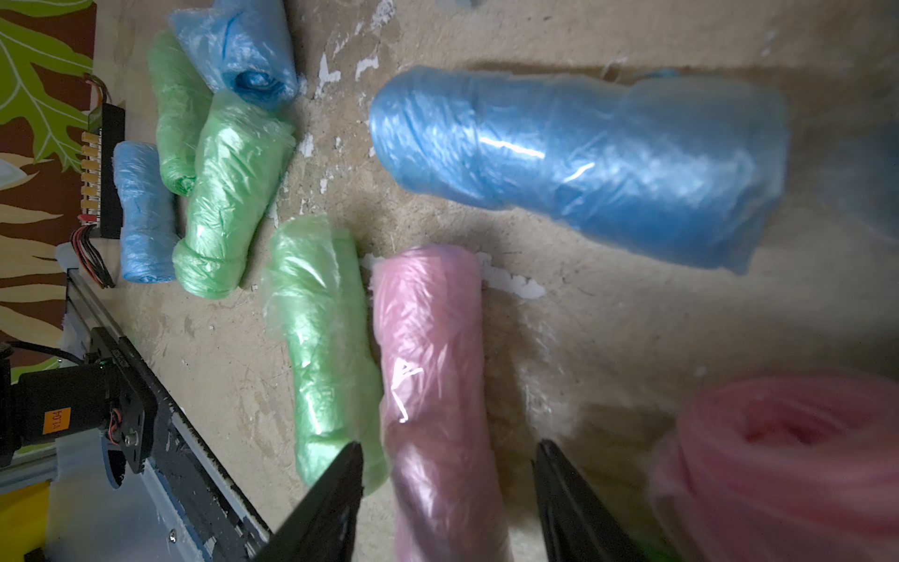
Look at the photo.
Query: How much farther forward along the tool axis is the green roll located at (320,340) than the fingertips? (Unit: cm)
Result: Around 4.0 centimeters forward.
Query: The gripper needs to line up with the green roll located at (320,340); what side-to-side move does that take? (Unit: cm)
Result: Roughly 5.2 centimeters left.
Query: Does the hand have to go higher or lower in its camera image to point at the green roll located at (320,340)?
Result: It has to go up to point at the green roll located at (320,340).
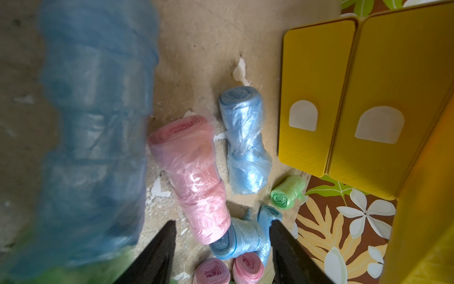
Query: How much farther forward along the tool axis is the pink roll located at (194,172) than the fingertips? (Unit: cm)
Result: Around 2.1 centimeters forward.
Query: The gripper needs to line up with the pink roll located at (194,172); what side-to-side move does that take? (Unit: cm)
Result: Roughly 2.0 centimeters left.
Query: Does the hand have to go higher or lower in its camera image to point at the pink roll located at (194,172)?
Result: It has to go up to point at the pink roll located at (194,172).
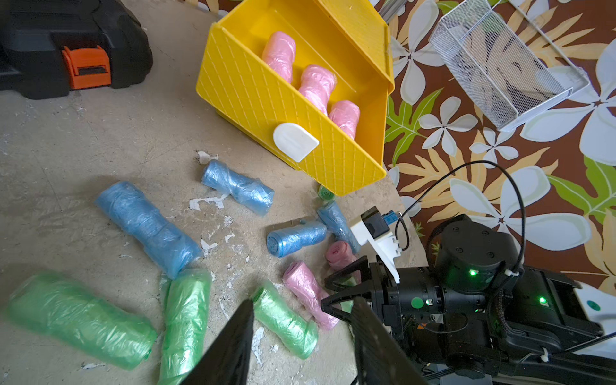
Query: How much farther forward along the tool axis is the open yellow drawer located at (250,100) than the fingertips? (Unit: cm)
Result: Around 13.4 centimeters forward.
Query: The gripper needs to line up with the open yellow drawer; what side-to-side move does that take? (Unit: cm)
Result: Roughly 4.7 centimeters left.
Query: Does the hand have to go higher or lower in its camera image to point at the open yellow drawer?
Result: It has to go up to point at the open yellow drawer.
